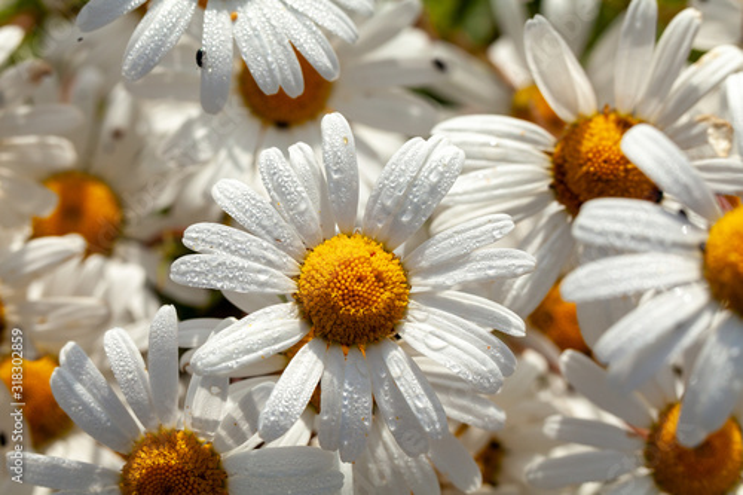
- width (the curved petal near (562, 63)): 0.7 cm.
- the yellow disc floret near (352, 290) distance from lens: 17.8 cm.
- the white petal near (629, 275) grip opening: 0.5 cm.
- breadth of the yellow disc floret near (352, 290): 1.5 cm.
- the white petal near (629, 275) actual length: 1.8 cm.
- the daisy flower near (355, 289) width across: 4.7 cm.
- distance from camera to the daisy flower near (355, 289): 17.8 cm.
